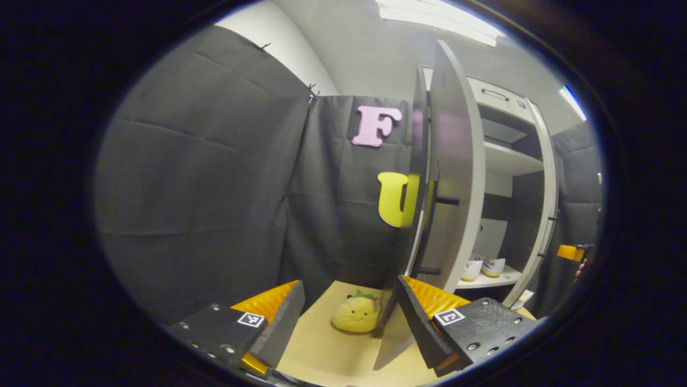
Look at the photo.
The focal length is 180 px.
- Estimate the camera's range to the yellow plush toy at (357, 314). (Unit: mm) Digits only.
= 536
- So how far away from us is point (312, 291) in this picture in mm? Digits only.
= 1031
- How far away does point (287, 153) sit from the point where this was shot in mm? Digits only.
= 1043
- what depth is point (308, 187) at
(Unit: mm) Digits only.
= 1085
- How far is point (330, 199) from me, looking through this camera in mm? Digits only.
= 1069
- Less than 400 millimetres from the camera: is that where point (251, 265) is? True or false?
= False.
- What is the distance between the camera and point (316, 107) in mm? Digits only.
= 1141
